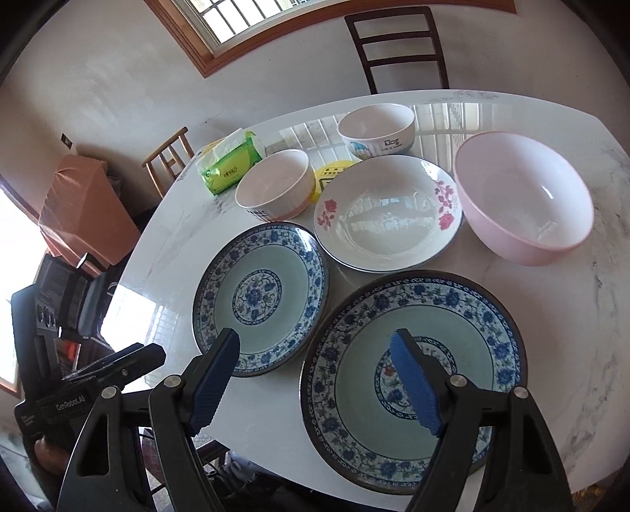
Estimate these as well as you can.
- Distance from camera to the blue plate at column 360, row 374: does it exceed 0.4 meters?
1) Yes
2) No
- 2) No
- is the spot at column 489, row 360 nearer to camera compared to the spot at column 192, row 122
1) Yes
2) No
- 1) Yes
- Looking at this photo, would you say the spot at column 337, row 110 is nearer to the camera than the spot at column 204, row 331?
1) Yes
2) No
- 2) No
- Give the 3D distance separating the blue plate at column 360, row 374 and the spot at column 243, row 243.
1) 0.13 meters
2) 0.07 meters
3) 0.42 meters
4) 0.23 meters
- 4) 0.23 meters
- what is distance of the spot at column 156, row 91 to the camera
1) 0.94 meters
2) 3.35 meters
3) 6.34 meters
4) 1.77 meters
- 1) 0.94 meters
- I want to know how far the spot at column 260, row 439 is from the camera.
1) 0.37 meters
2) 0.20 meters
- 2) 0.20 meters
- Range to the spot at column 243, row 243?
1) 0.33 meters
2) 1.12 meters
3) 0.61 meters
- 1) 0.33 meters
